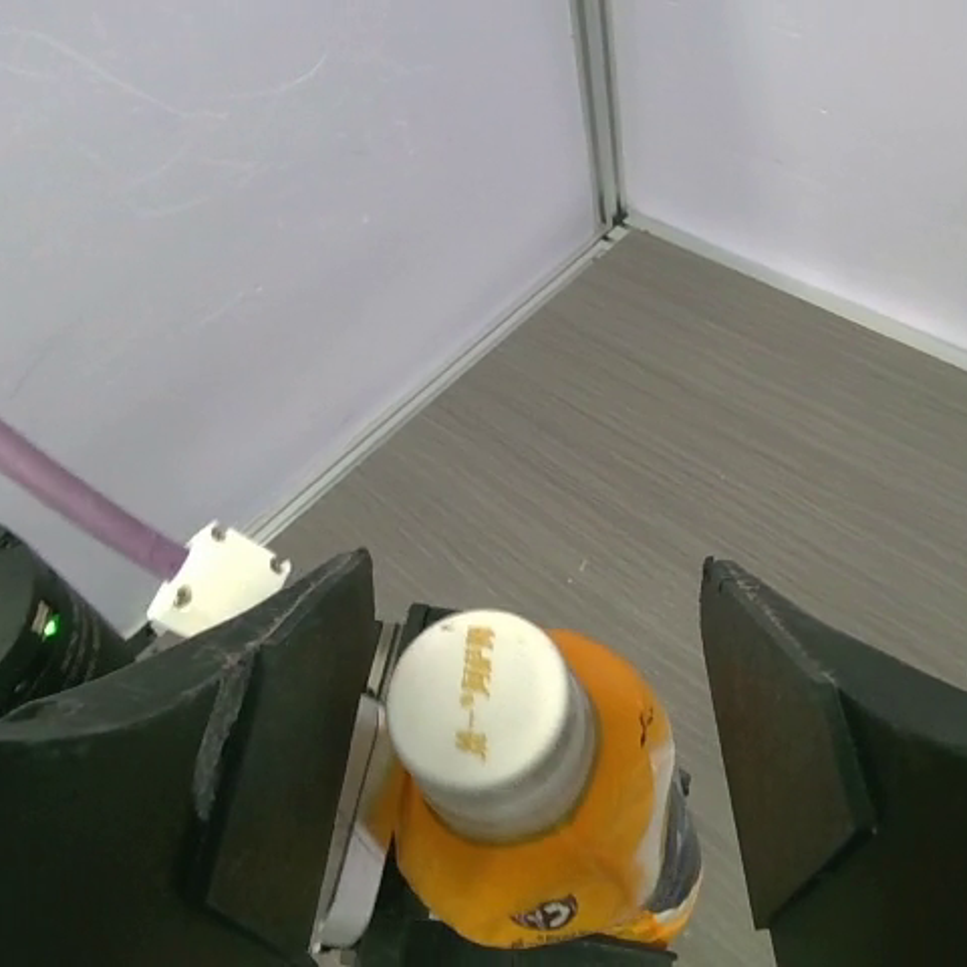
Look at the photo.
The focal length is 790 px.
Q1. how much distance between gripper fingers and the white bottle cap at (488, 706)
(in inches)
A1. 1.7

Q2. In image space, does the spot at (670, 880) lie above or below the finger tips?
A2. Below.

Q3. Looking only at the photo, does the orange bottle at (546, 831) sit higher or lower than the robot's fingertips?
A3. Lower.

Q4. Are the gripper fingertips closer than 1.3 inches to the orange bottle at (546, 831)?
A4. No.

